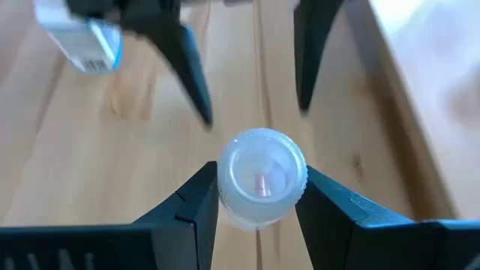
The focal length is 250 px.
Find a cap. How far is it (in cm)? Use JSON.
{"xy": [225, 190], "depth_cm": 8.5}
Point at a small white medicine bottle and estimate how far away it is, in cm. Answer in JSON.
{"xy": [261, 180], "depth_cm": 8.4}
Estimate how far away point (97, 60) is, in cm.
20.9
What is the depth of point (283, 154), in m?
0.09
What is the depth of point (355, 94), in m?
0.22
